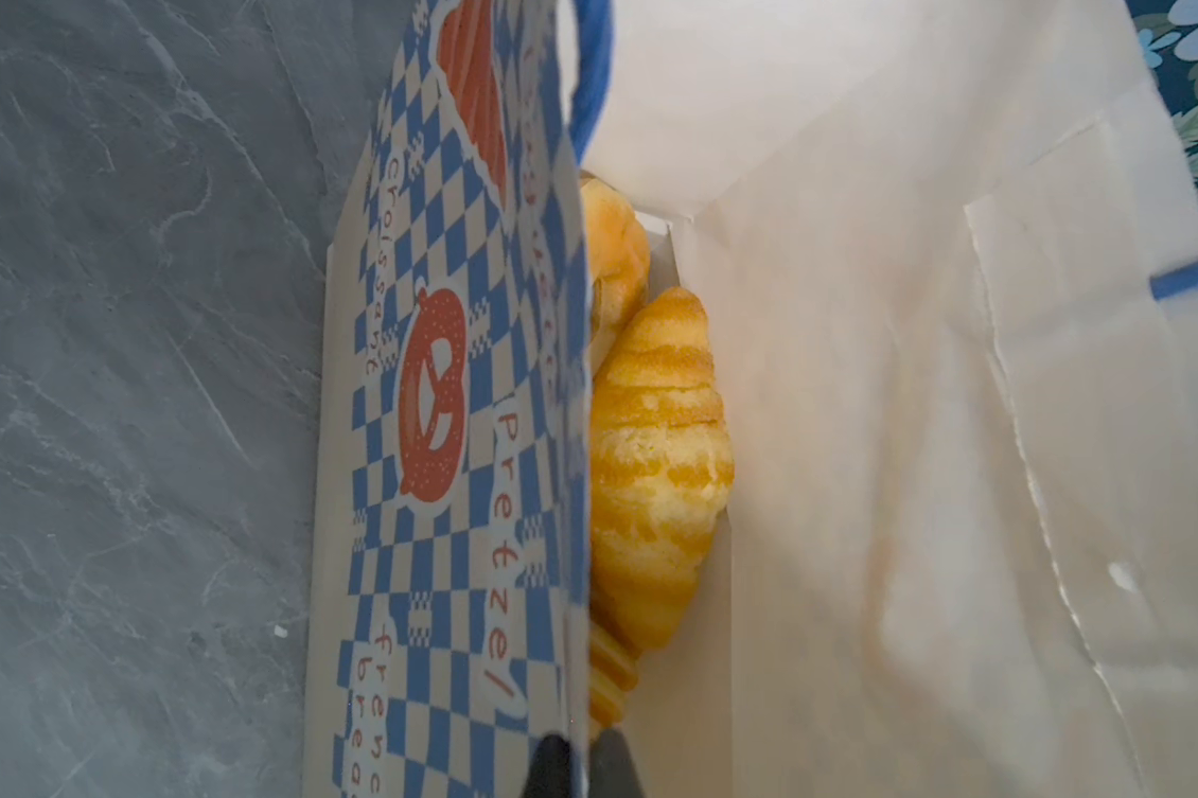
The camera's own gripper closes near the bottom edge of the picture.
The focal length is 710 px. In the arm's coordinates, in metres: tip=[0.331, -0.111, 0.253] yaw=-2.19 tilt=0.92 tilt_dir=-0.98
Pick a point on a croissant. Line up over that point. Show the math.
Croissant: pixel (661, 424)
Spot straight below the gripper: (519, 753)
Gap right in the image ~ 0.095 m
Gap up in the image ~ 0.096 m
Image right, in the arm's axes = (cos(yaw), sin(yaw)) = (cos(-2.19), sin(-2.19)) = (-0.580, -0.814)
Image up, in the arm's axes = (-sin(yaw), cos(yaw)) = (0.814, -0.580)
Move = gap right * image right + gap up * image up = 0.095 * (-0.580, -0.814) + 0.096 * (0.814, -0.580) = (0.023, -0.133) m
Goal = tip + move = (0.331, -0.111) + (0.023, -0.133) = (0.354, -0.244) m
Distance to move = sqrt(0.023**2 + (-0.133)**2) = 0.135 m
Lined up already (within 0.02 m)? 0.135 >= 0.02, so no
